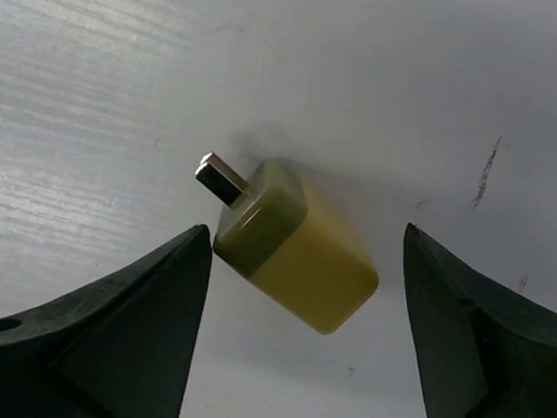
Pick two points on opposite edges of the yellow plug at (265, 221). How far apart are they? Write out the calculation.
Actual size ≈ 6.4 cm
Endpoints: (200, 164), (361, 306)
Apparent size = √((361 - 200)² + (306 - 164)²) = 215 px
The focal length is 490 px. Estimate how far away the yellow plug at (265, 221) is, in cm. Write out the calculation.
Distance = focal length × actual size / apparent size = 490 × 6.4 / 215 = 14.6 cm
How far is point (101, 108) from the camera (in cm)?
15.5
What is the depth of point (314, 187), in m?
0.168
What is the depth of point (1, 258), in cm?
16.4
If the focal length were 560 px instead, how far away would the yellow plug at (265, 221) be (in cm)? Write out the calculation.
Distance = focal length × actual size / apparent size = 560 × 6.4 / 215 = 16.7 cm
